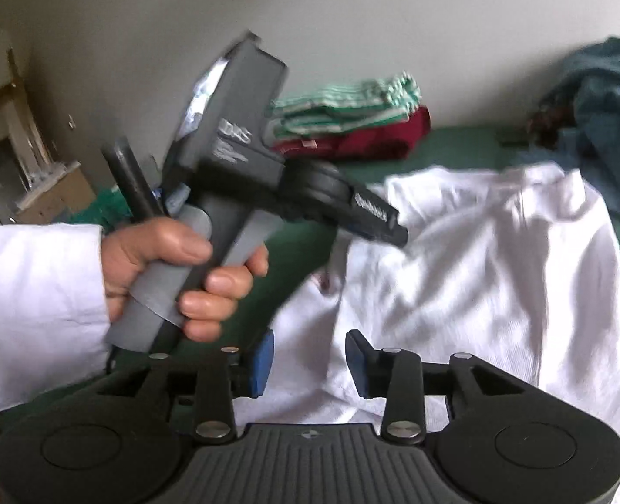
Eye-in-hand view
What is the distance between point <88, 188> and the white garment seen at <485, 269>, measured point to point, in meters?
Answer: 1.432
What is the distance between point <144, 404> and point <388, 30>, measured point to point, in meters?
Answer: 0.651
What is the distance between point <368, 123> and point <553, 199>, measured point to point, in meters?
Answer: 0.313
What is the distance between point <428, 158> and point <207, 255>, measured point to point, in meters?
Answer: 0.376
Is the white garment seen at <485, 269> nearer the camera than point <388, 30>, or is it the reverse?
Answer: white garment seen at <485, 269>
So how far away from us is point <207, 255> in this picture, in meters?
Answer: 0.164
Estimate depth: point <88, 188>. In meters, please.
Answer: 1.117
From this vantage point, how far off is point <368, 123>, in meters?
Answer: 0.455
